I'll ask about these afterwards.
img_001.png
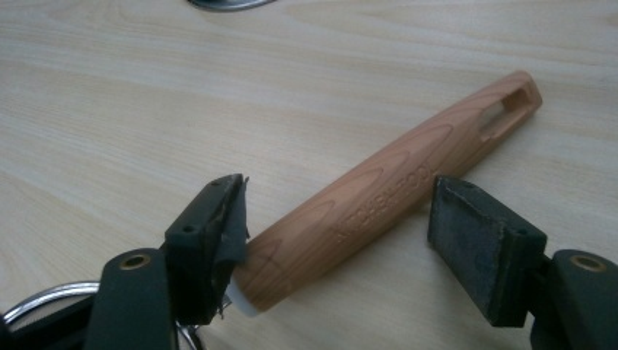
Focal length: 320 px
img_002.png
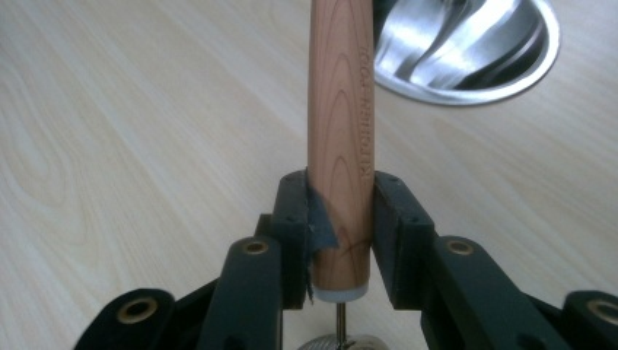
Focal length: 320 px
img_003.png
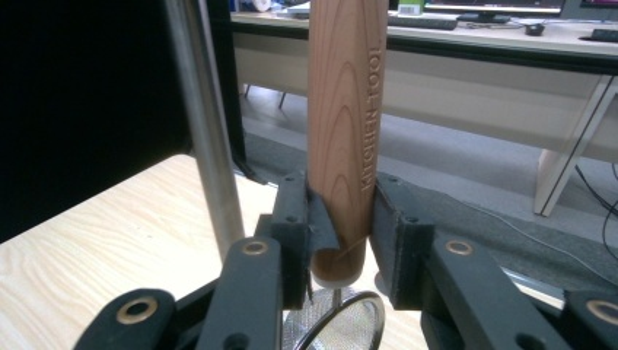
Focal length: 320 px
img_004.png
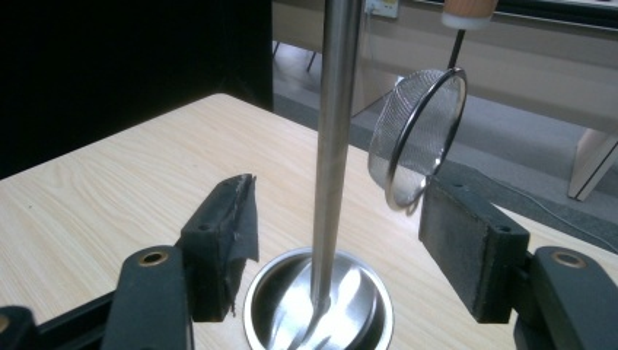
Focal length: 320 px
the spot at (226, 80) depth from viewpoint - 1.35 m
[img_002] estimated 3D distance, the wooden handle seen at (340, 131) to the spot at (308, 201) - 0.02 m
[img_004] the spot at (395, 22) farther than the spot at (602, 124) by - 0.25 m
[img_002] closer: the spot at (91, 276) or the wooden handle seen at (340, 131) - the wooden handle seen at (340, 131)
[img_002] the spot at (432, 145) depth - 0.18 m
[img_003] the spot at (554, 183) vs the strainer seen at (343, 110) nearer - the strainer seen at (343, 110)
